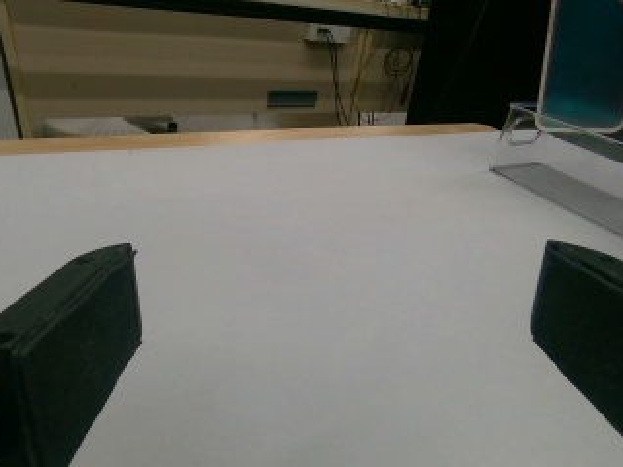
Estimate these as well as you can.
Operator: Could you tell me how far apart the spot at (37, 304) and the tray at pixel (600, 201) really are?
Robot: Estimated: 44.8 cm.
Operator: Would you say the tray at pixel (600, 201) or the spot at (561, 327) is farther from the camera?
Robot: I think the tray at pixel (600, 201).
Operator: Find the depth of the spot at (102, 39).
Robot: Its depth is about 119.4 cm.
